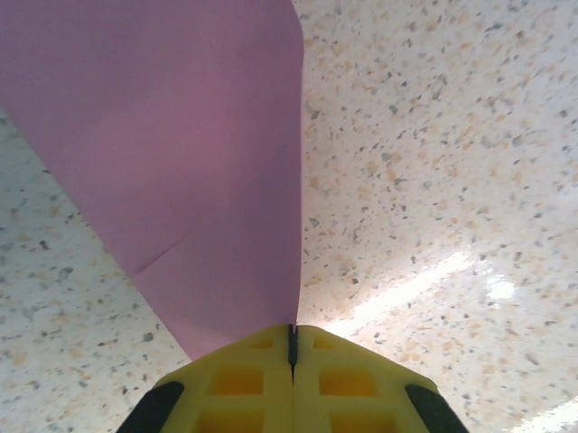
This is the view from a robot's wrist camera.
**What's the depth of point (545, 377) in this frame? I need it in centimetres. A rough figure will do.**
13 cm

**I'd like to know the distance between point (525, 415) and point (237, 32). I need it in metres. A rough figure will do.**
0.17 m

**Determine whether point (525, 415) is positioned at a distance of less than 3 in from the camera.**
no

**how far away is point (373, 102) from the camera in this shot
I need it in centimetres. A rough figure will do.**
12 cm

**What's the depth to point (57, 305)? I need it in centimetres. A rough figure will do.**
12 cm

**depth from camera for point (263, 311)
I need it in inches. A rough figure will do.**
5 in

